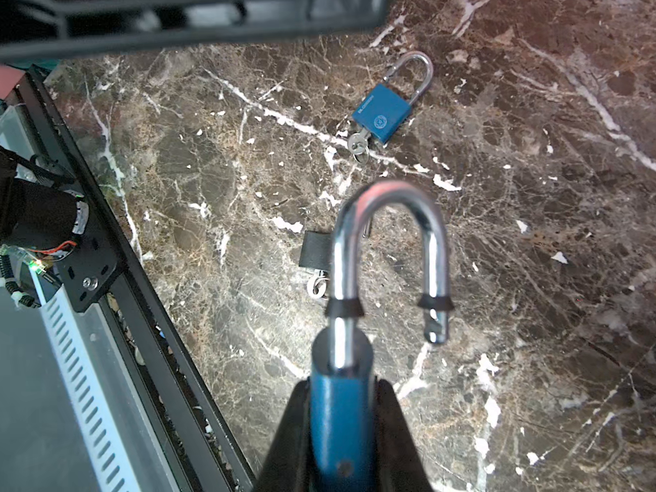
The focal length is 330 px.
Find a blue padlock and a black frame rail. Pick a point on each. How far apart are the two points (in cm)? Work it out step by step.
Blue padlock: at (383, 109), depth ~ 26.8 cm
Black frame rail: at (209, 464), depth ~ 26.2 cm
Gap across the image ~ 29.7 cm
Depth gap = 26.8 - 26.2 = 0.6 cm
Straight-line distance = sqrt(gap across the image**2 + depth gap**2) = sqrt(29.7**2 + 0.6**2) = 29.7 cm
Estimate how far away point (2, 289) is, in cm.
40.7
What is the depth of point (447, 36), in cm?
27.9
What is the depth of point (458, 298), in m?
0.227
